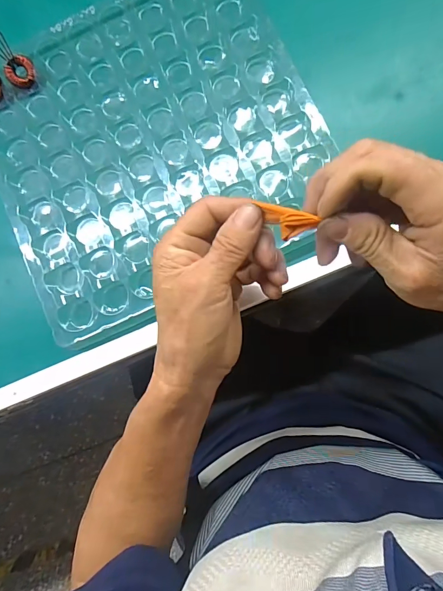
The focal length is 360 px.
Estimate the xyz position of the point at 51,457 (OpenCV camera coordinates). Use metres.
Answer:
(-0.521, 0.495, 1.120)

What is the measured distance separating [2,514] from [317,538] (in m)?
1.194

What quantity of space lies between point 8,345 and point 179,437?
19.6cm

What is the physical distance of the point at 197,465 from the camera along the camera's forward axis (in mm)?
433

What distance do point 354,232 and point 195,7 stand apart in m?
0.296

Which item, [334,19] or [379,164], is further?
[334,19]

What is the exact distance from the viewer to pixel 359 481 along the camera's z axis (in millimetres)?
284

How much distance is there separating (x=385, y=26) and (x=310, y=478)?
40.1 cm

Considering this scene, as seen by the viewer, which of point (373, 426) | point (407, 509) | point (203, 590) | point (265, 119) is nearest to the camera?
point (203, 590)

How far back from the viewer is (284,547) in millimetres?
223

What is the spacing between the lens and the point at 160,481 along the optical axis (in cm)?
27.4

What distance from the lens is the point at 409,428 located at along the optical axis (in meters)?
0.399

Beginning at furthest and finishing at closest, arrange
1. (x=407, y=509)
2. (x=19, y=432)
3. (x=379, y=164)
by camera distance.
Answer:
(x=19, y=432) > (x=407, y=509) > (x=379, y=164)

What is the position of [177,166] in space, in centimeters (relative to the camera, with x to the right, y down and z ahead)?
(-3.9, -11.6, 32.1)

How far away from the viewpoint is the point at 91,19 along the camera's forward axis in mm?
340

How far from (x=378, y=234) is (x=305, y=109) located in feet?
0.572

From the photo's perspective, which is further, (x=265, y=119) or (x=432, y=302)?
(x=265, y=119)

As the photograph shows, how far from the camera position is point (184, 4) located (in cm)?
33.8

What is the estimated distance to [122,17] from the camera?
34.2cm

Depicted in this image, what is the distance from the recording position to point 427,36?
1.011 ft

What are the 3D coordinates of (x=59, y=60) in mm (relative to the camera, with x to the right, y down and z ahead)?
(-159, -232, 353)

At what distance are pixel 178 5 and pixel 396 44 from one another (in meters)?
0.206

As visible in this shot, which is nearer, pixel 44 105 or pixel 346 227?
pixel 346 227
